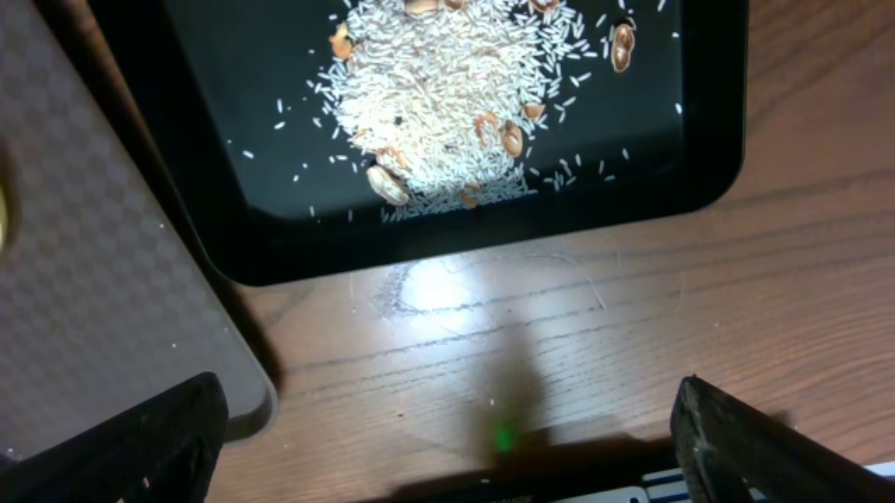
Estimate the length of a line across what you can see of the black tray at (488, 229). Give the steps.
Real span ≈ 28.2 cm
Edges: (154, 143), (744, 143)
Span in the image = 744 − 154 = 590 px
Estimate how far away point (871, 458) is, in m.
0.33
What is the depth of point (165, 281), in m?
0.30
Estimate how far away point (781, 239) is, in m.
0.26
